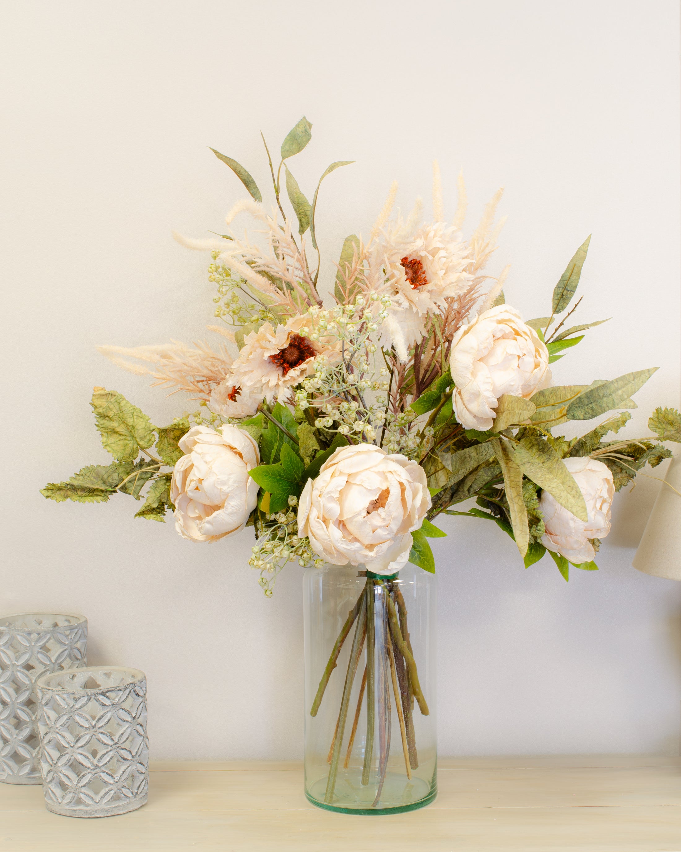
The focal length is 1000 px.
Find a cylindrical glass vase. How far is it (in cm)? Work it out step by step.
Position in the image: (369, 689)
Endpoints: (367, 572), (372, 812)
Size in the image = √((372 − 367)² + (812 − 572)²) = 240 px
Actual size ≈ 25.6 cm
Distance from the camera = focal length × actual size / size in the image = 1000 × 25.6 / 240 = 106.7 cm
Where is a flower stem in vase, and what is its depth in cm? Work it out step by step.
Position in the image: (346, 700)
Endpoints: (328, 803), (365, 599)
Size in the image = √((365 − 328)² + (803 − 599)²) = 207 px
Actual size ≈ 22.1 cm
Distance from the camera = focal length × actual size / size in the image = 1000 × 22.1 / 207 = 106.8 cm
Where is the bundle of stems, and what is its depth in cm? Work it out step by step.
Position in the image: (376, 681)
Endpoints: (373, 805), (383, 577)
Size in the image = √((383 − 373)² + (805 − 577)²) = 228 px
Actual size ≈ 24.2 cm
Distance from the camera = focal length × actual size / size in the image = 1000 × 24.2 / 228 = 106.1 cm
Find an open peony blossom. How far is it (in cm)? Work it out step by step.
Position in the image: (364, 509)
Endpoints: (310, 543), (422, 471)
Size in the image = √((422 − 310)² + (543 − 471)²) = 133 px
Actual size ≈ 12.1 cm
Distance from the camera = focal length × actual size / size in the image = 1000 × 12.1 / 133 = 91.0 cm
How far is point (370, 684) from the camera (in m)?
1.060
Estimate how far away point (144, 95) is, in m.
1.240
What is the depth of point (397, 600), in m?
1.067
